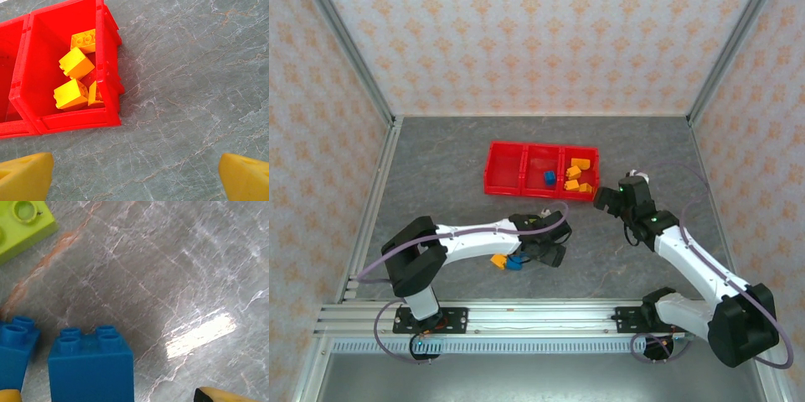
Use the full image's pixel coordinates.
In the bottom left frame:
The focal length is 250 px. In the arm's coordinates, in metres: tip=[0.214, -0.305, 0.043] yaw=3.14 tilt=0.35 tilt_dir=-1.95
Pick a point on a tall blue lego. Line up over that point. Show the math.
Tall blue lego: pixel (92, 393)
Where the gripper would land: (106, 401)
Gap right in the picture ≈ -0.005 m
Gap up in the picture ≈ 0.003 m
Picture right, in the arm's axes = (cos(yaw), sin(yaw)) = (cos(3.14), sin(3.14)) = (-1.000, 0.002)
Picture up, in the arm's axes = (-sin(yaw), cos(yaw)) = (-0.002, -1.000)
Move = gap right × picture right + gap up × picture up = -0.005 × (-1.000, 0.002) + 0.003 × (-0.002, -1.000) = (0.005, -0.003) m
New position = tip + move = (0.214, -0.305) + (0.005, -0.003) = (0.219, -0.308) m
Length of the move = √(0.005² + (-0.003)²) = 0.006 m
Lined up already (within 0.02 m)? 0.006 < 0.02, so yes
